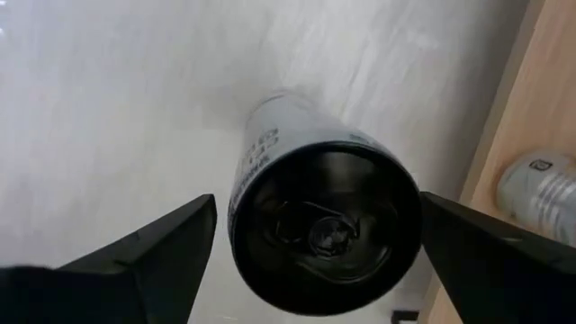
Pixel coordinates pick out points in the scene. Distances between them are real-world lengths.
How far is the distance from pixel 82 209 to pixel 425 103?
28.8 cm

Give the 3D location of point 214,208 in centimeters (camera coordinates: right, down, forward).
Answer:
(-2.6, 1.7, 10.9)

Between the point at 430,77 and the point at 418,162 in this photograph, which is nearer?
the point at 430,77

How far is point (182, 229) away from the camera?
0.261 feet

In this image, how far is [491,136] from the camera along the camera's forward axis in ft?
0.666

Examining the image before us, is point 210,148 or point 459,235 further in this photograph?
point 210,148

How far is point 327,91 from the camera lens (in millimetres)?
224

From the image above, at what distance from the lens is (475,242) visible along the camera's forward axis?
3.03 inches

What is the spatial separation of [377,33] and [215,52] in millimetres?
119

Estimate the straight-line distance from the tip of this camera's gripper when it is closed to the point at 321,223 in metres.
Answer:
0.020

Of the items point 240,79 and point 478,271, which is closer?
point 478,271

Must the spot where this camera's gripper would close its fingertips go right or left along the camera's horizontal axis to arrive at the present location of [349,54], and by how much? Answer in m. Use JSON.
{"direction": "right", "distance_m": 0.037}

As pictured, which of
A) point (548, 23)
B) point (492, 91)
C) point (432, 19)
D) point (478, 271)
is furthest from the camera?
point (492, 91)

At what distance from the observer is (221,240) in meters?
0.253

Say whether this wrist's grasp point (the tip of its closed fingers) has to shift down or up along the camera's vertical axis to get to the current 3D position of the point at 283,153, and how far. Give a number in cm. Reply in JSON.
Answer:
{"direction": "up", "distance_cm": 2.1}

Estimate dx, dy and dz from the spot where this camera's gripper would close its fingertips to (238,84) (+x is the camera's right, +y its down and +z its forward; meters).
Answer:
(-0.046, -0.076, 0.107)

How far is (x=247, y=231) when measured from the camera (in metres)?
0.087

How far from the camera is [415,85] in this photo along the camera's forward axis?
230 millimetres

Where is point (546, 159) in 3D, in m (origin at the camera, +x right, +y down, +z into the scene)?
(0.180, -0.001, 0.200)

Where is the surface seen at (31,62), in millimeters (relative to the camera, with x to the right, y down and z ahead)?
(-175, -68, 199)

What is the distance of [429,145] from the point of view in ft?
0.806

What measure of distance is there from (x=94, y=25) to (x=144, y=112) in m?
0.064

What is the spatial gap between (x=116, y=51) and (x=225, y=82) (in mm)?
77

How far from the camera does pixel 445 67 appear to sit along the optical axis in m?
0.227

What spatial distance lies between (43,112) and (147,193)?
9.1cm

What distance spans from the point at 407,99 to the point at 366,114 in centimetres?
3.4

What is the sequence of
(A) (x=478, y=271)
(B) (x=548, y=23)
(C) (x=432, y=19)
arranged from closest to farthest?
1. (A) (x=478, y=271)
2. (B) (x=548, y=23)
3. (C) (x=432, y=19)
